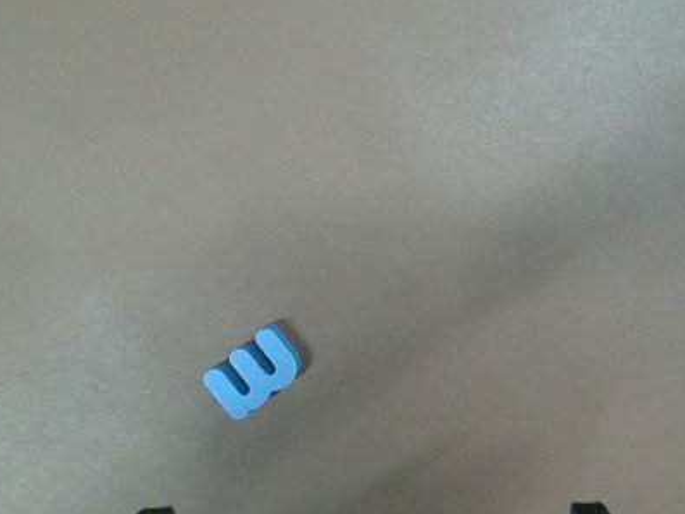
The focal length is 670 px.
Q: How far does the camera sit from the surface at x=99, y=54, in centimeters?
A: 27.3 cm.
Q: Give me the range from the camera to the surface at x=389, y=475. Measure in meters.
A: 0.272 m.
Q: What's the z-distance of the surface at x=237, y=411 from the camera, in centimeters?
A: 27.2 cm.
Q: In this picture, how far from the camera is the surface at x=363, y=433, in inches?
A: 10.7 in.
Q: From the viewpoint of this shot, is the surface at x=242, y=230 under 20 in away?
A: Yes.
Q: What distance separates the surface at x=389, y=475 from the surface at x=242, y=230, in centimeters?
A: 11.6 cm.
